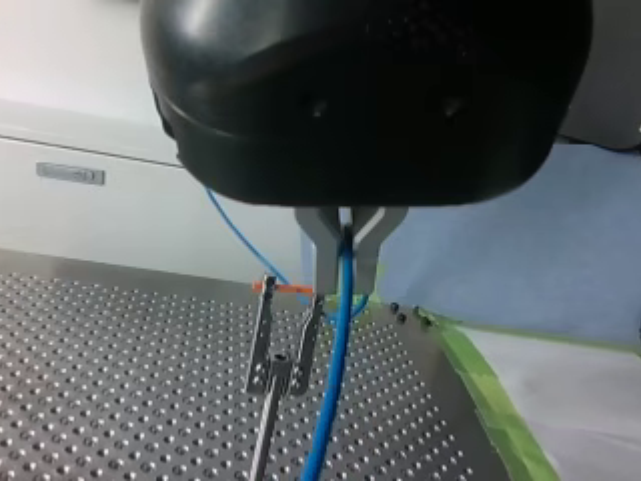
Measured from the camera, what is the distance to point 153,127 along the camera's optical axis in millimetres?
1290

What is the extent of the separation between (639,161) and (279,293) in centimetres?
81.9

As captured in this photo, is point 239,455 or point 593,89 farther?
point 593,89

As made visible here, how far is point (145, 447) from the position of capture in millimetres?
400

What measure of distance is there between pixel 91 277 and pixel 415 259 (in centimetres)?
52.1

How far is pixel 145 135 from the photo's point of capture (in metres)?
1.213

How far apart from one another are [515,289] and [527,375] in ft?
1.034

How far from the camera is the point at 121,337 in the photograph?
1.745 ft

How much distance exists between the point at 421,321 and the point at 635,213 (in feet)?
1.839

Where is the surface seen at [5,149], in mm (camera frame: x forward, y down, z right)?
(1057, -160, -554)

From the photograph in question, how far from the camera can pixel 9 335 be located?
0.496m

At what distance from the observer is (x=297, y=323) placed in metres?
0.638

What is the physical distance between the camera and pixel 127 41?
4.137 feet

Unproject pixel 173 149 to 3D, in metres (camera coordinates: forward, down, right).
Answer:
(1.165, -0.175, -0.283)

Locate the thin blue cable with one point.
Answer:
(331,381)

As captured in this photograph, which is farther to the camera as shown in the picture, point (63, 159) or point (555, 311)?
point (63, 159)

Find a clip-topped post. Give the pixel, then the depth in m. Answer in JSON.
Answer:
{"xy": [275, 361], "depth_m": 0.296}

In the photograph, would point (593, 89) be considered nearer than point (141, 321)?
No

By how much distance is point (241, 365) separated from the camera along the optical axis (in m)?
0.529
